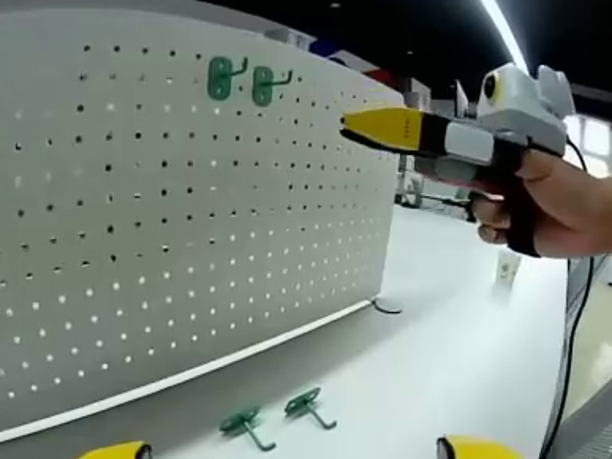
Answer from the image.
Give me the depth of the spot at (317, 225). approx. 43.8 centimetres
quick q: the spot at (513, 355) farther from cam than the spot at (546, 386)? yes
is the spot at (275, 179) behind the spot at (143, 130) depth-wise yes
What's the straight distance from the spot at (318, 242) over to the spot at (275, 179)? approx. 11.7 centimetres
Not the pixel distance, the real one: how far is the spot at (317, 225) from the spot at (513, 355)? approx. 36.9 centimetres
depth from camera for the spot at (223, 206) approx. 32.8 centimetres
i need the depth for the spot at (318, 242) approx. 44.6 centimetres
